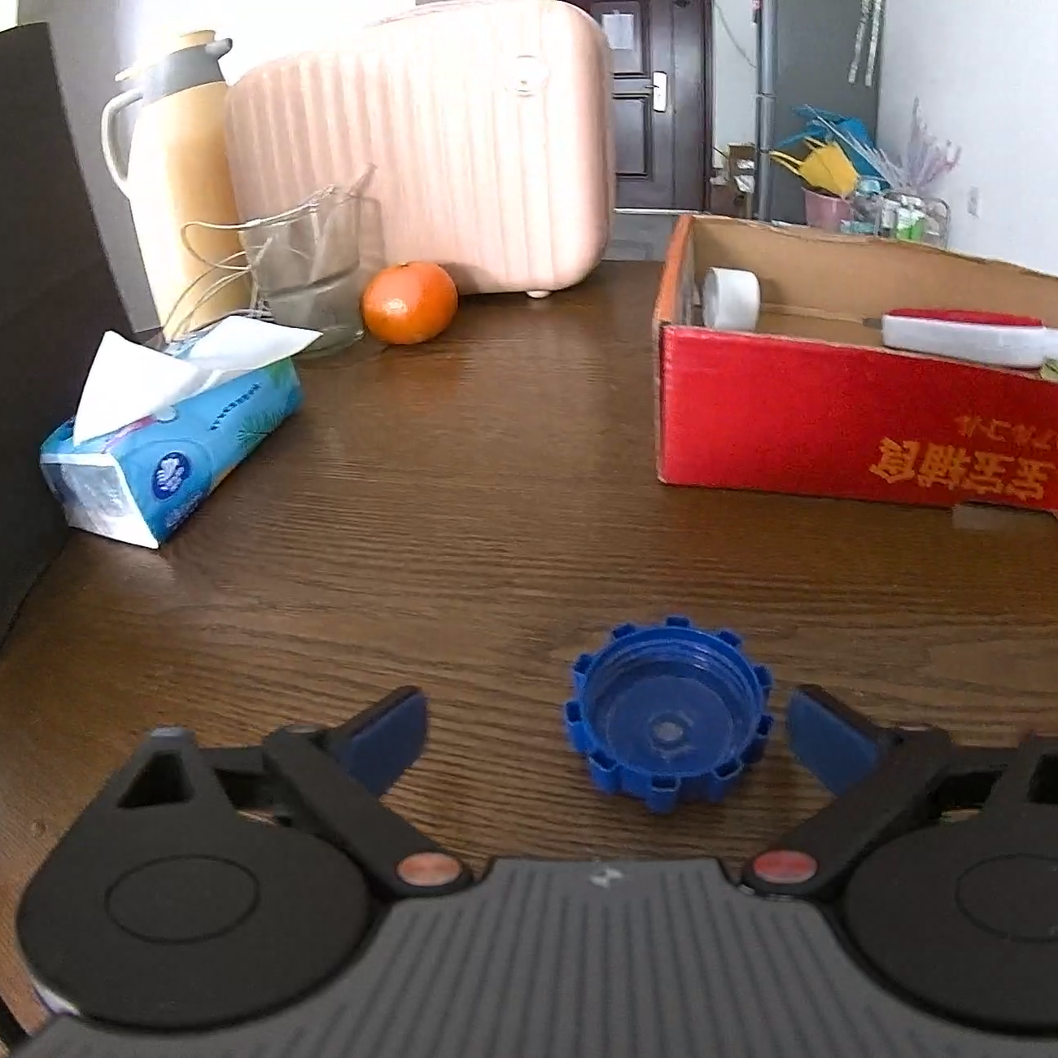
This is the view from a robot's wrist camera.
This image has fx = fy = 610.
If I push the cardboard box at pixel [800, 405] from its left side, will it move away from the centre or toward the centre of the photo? away from the centre
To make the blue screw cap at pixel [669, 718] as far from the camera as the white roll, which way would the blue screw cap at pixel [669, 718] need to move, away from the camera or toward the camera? away from the camera
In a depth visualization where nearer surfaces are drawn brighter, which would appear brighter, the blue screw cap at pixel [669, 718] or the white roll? the blue screw cap
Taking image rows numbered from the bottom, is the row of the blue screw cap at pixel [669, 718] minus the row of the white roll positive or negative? negative
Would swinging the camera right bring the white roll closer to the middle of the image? yes
